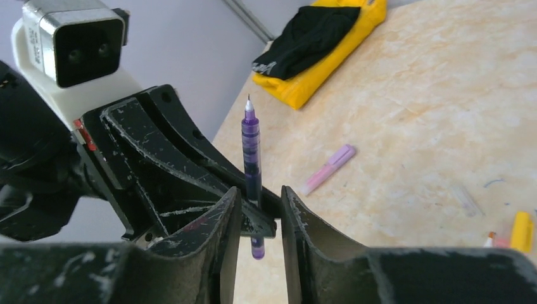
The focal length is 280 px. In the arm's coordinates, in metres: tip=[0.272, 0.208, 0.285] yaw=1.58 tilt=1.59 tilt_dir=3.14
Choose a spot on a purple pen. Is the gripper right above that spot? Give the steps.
Purple pen: at (251, 121)
Where the gripper would land: (420, 294)
Error right in the picture ≈ 0.018 m, ignoring height (the point only appears left of the landing spot because of the viewpoint)
Error up in the picture ≈ 0.019 m
Picture right, in the arm's axes = (cos(yaw), sin(yaw)) = (cos(1.58), sin(1.58)) = (-0.009, 1.000)
Picture up, in the arm's axes = (-sin(yaw), cos(yaw)) = (-1.000, -0.009)
Move = error right * picture right + error up * picture up = 0.018 * (-0.009, 1.000) + 0.019 * (-1.000, -0.009) = (-0.019, 0.018) m
Target = tip + move = (0.272, 0.208) + (-0.019, 0.018) = (0.253, 0.226) m
Distance to move = sqrt((-0.019)^2 + 0.018^2) = 0.026 m
Lined up (within 0.02 m)? 0.026 >= 0.02, so no
